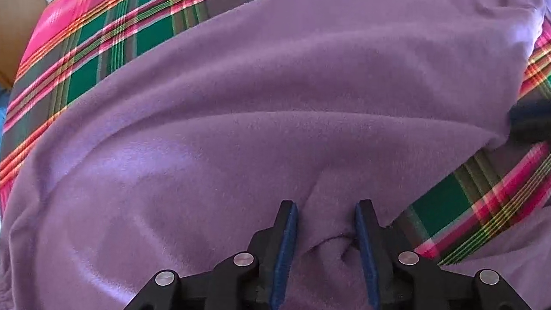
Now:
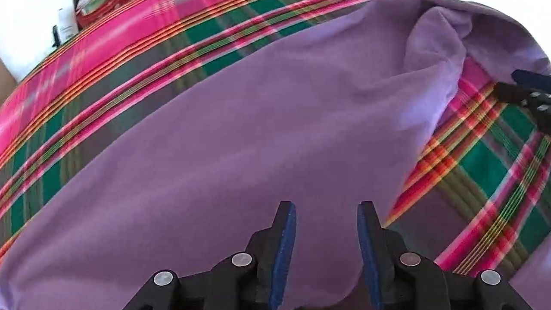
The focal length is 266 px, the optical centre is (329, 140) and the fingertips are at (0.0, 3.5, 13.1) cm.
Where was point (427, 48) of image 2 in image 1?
out of view
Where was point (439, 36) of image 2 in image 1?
out of view
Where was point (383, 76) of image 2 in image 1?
[495, 5]
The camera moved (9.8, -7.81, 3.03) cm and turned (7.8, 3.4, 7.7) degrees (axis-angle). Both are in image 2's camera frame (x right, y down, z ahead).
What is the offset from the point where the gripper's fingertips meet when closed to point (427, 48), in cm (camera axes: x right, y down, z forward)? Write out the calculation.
In image 1: out of view, so can't triangulate
Depth by eye ≈ 21.3 cm
Right of the camera ≈ 8.6 cm
Down from the camera ≈ -8.0 cm
Offset = (right, down, depth) − fingertips = (8.6, -8.0, 21.3) − (0.0, 3.5, 13.1) = (8.6, -11.5, 8.2) cm
Between the fingers? no
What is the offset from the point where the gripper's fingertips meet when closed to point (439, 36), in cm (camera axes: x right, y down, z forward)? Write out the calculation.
In image 1: out of view, so can't triangulate
Depth by eye ≈ 21.5 cm
Right of the camera ≈ 10.0 cm
Down from the camera ≈ -9.4 cm
Offset = (right, down, depth) − fingertips = (10.0, -9.4, 21.5) − (0.0, 3.5, 13.1) = (10.0, -12.9, 8.4) cm
Between the fingers? no
